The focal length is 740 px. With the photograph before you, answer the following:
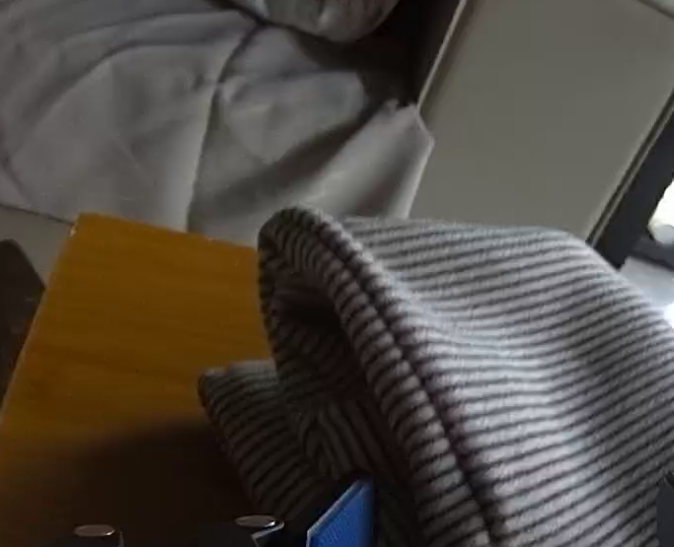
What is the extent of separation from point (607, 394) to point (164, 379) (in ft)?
0.501

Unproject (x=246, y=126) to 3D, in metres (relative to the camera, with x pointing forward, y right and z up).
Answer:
(0.685, -0.088, 0.136)

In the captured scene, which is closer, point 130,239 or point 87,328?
point 87,328

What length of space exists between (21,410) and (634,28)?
2.015ft

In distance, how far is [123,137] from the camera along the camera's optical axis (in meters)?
0.689

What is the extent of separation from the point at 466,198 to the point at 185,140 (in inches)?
11.20

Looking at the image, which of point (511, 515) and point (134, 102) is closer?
point (511, 515)

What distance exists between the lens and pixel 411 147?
691mm

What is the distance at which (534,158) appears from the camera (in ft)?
2.325

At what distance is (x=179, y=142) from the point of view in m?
0.690

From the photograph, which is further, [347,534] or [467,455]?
[467,455]

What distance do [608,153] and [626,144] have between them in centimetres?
2.0

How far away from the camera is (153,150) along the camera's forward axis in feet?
2.281

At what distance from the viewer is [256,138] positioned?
689 millimetres

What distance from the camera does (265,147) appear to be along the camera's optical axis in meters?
0.693

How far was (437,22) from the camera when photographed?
0.679 meters

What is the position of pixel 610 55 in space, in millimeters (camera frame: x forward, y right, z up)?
(642, 249, 209)
